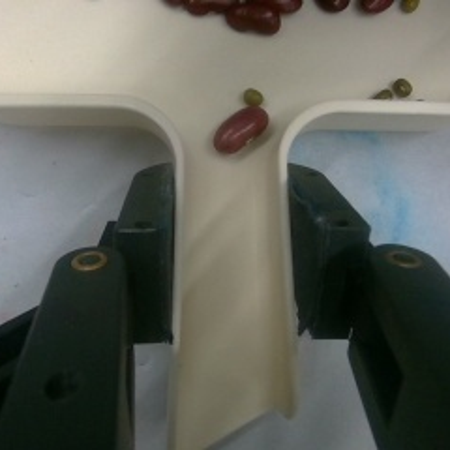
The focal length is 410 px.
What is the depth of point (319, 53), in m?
0.12
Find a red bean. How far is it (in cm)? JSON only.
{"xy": [244, 126], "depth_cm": 10.4}
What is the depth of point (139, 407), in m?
0.10
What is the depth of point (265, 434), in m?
0.10
